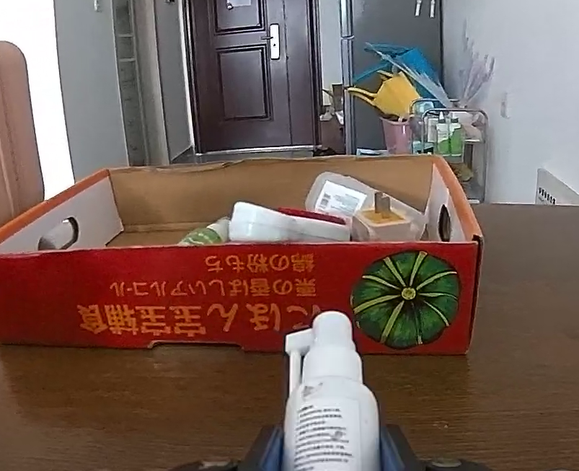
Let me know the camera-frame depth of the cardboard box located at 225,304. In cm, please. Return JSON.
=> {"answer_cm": 29.3}
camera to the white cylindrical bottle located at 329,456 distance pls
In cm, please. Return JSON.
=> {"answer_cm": 11.1}
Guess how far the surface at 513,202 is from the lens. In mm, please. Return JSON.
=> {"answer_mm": 1598}
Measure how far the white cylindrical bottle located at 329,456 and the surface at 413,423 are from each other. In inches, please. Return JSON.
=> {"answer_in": 5.4}
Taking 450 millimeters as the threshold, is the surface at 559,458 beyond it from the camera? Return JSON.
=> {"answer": false}
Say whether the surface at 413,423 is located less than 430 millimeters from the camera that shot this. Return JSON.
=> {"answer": true}
